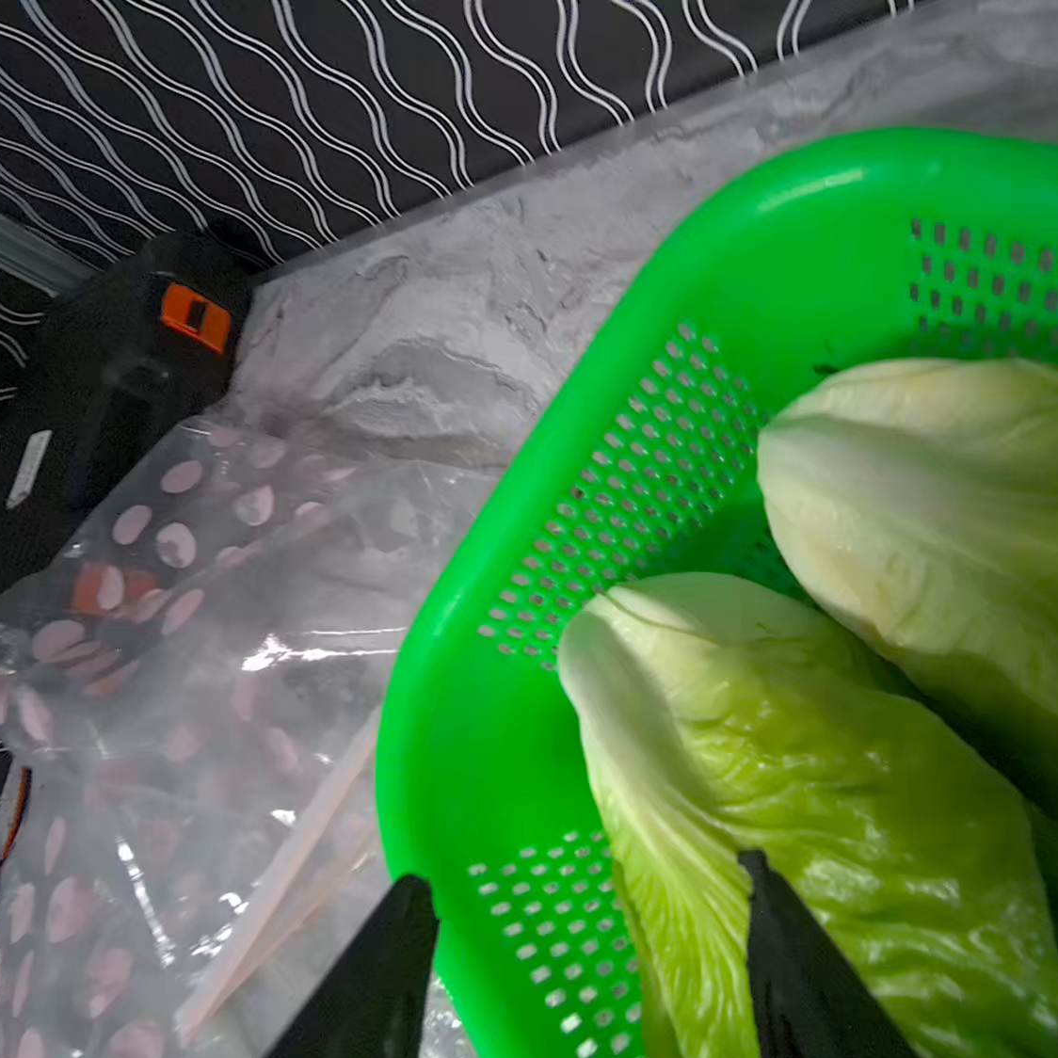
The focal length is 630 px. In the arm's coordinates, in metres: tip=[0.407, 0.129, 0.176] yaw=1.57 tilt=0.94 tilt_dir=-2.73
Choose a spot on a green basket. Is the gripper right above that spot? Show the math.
Green basket: pixel (575, 471)
Spot straight below the gripper: (744, 877)
Gap right in the image: about -0.050 m
Gap up in the image: about 0.117 m
Image right, in the arm's axes = (cos(yaw), sin(yaw)) = (cos(1.57), sin(1.57)) = (0.001, 1.000)
Image up, in the arm's axes = (-sin(yaw), cos(yaw)) = (-1.000, 0.001)
Move = gap right * image right + gap up * image up = -0.050 * (0.001, 1.000) + 0.117 * (-1.000, 0.001) = (-0.117, -0.050) m
New position = tip + move = (0.407, 0.129) + (-0.117, -0.050) = (0.290, 0.079) m
Length of the move = sqrt((-0.117)^2 + (-0.050)^2) = 0.127 m
Lined up (within 0.02 m)? 0.127 >= 0.02, so no
